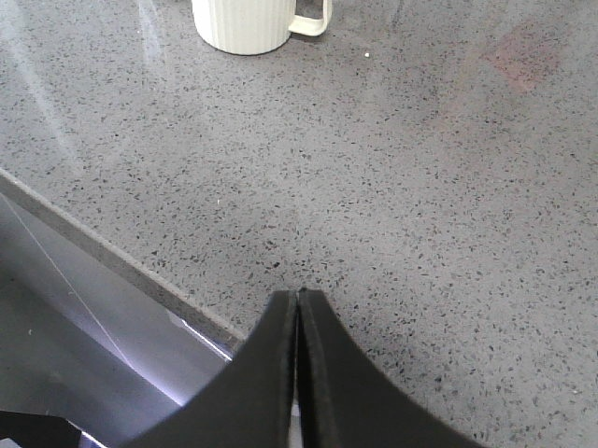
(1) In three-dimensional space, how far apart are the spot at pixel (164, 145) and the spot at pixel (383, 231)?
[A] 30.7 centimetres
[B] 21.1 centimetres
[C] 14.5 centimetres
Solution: C
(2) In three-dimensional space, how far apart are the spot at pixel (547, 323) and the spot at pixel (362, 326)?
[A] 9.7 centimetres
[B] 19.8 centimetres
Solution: A
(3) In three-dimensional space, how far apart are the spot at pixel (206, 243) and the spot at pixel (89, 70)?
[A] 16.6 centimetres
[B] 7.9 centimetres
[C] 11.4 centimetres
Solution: A
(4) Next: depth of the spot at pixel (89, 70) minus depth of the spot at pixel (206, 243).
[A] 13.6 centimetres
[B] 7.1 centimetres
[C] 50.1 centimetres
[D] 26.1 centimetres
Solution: B
